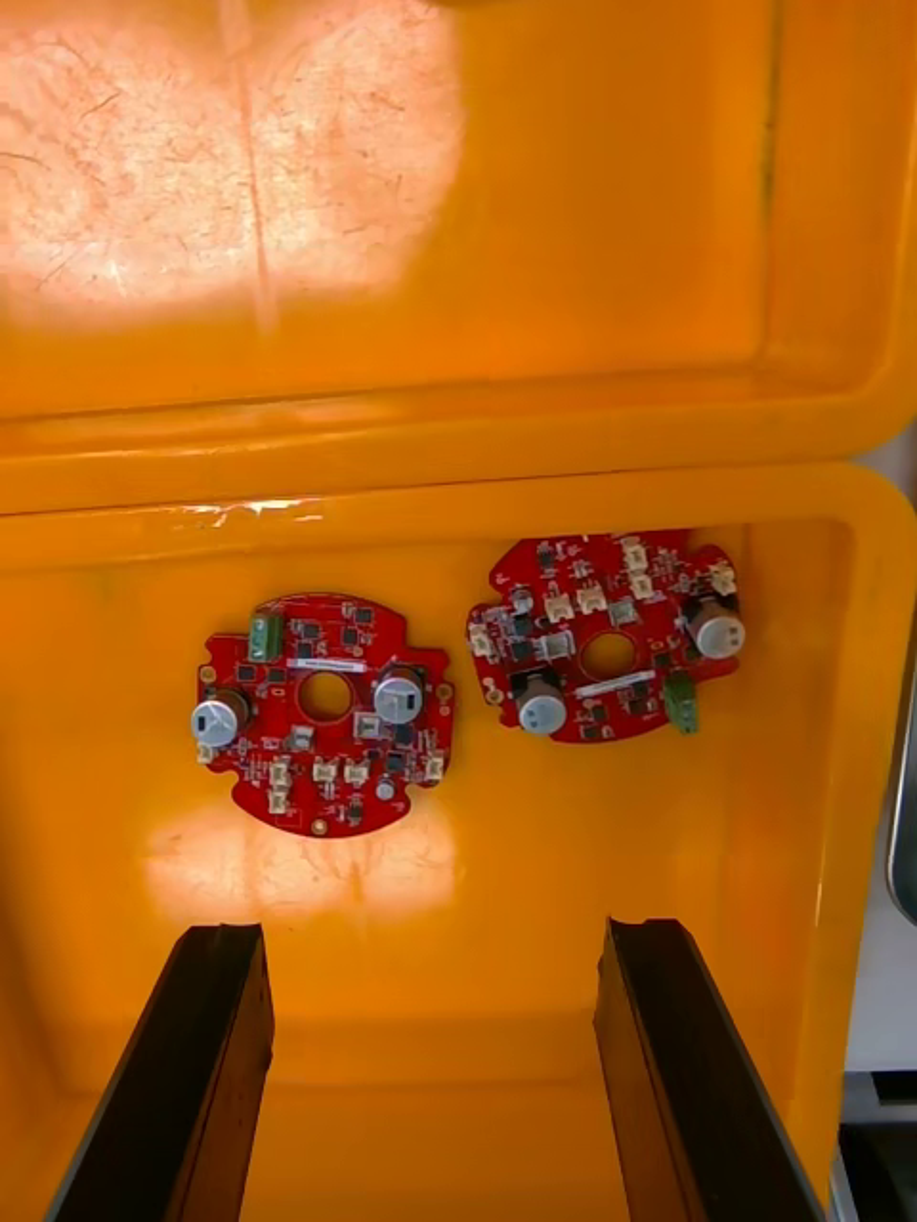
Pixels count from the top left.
- Could you tell me the width of the spare circuit boards? Reply in plain English.
- A grasp on the spare circuit boards requires a jaw opening of about 8.7 centimetres.
